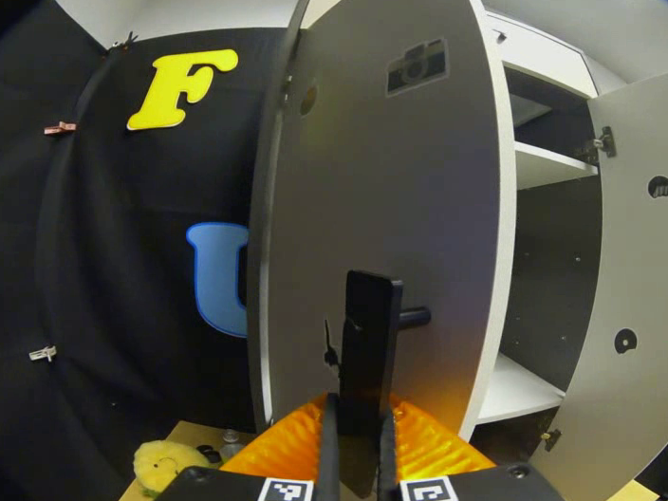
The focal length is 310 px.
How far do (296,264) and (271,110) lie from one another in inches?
8.27

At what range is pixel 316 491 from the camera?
0.058 meters

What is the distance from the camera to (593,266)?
373 mm

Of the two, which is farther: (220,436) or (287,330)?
(220,436)

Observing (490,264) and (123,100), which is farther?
(123,100)

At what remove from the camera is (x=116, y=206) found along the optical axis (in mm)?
665

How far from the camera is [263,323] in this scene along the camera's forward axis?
0.326 meters

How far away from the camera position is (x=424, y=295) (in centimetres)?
13.3

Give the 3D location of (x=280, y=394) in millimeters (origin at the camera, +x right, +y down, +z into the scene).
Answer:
(-63, 183, 304)

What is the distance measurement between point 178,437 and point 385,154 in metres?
0.945

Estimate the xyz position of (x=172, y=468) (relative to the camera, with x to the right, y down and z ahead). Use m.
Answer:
(-0.332, 0.477, 0.382)

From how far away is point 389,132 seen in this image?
0.514 ft

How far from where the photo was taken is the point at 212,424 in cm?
73.4

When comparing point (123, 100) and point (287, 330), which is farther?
point (123, 100)

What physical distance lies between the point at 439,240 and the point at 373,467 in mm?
118

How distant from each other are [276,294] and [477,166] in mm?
244

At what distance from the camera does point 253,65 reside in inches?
27.46
